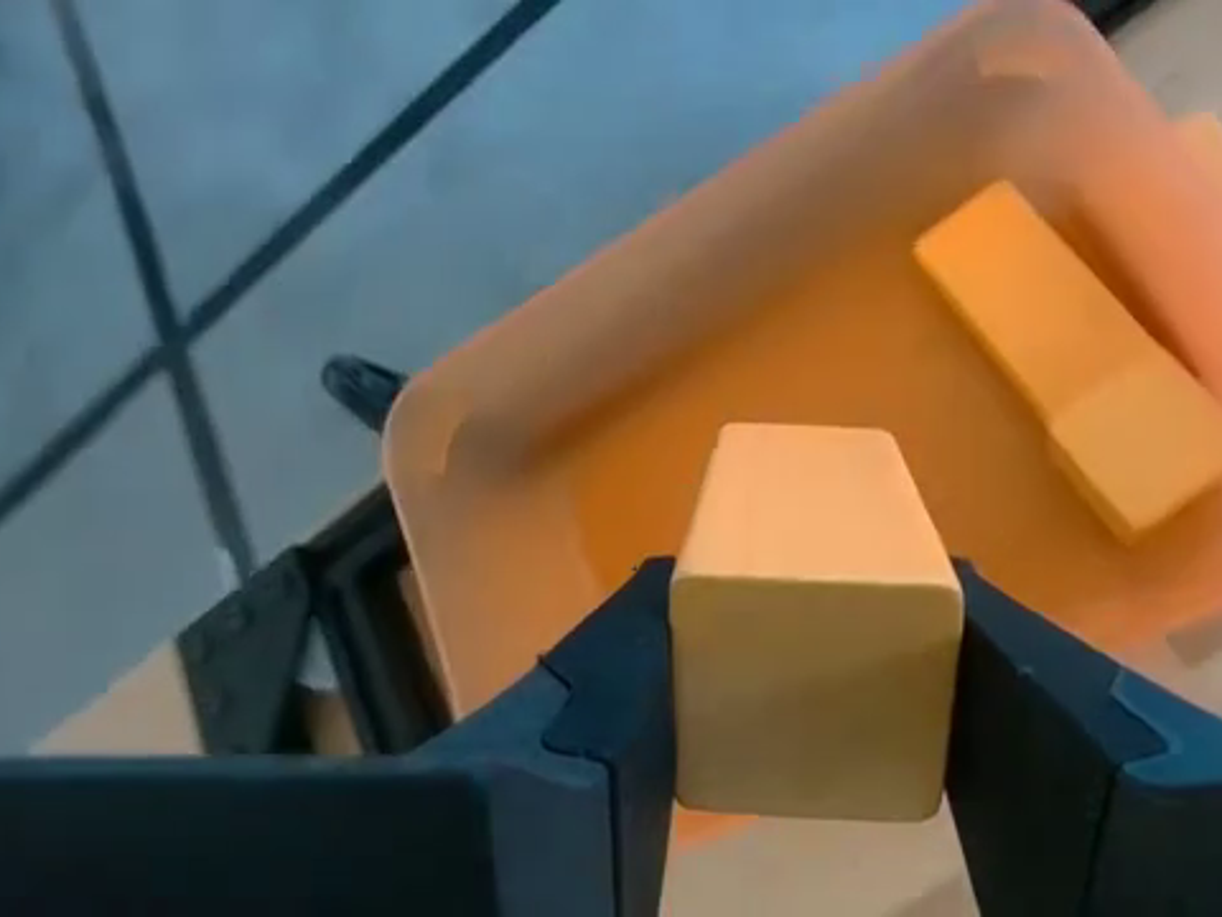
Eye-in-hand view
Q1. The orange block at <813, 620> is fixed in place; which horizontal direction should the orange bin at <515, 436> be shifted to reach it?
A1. right

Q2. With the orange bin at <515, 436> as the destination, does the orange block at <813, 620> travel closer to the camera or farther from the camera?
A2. farther

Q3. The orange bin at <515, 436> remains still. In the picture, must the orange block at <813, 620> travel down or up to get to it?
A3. up

